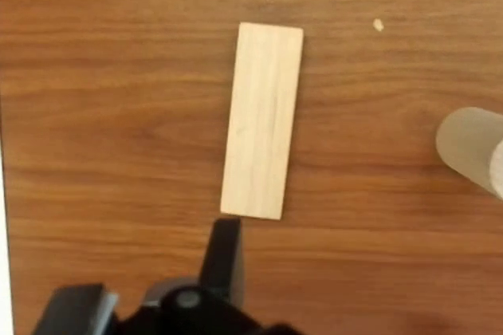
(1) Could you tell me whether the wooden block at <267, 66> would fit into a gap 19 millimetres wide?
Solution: nope
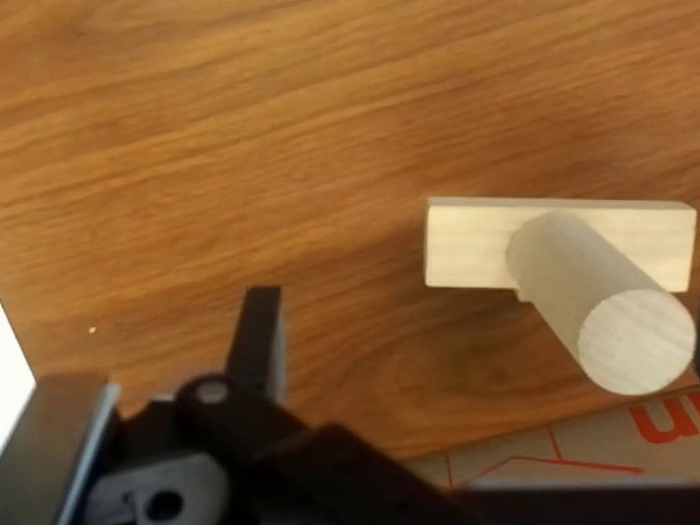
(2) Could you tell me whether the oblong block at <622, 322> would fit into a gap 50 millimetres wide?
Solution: yep
